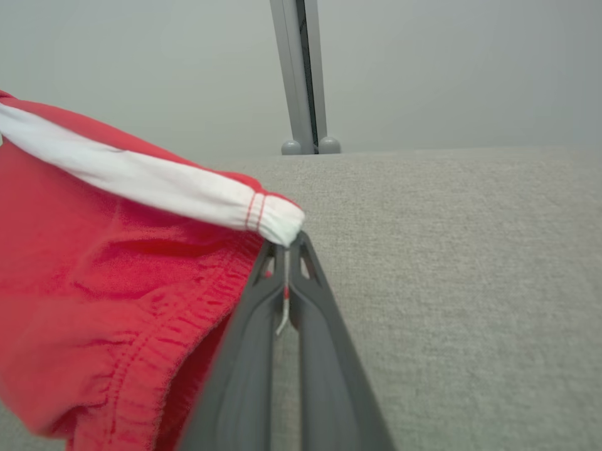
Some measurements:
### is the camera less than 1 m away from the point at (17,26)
Yes.

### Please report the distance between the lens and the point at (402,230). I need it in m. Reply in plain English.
I'd say 0.176 m.

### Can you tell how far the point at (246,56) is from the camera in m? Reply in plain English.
Somewhere near 0.478 m.

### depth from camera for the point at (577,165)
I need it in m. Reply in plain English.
Close to 0.216 m.

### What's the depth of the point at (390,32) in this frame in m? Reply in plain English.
Around 0.434 m.

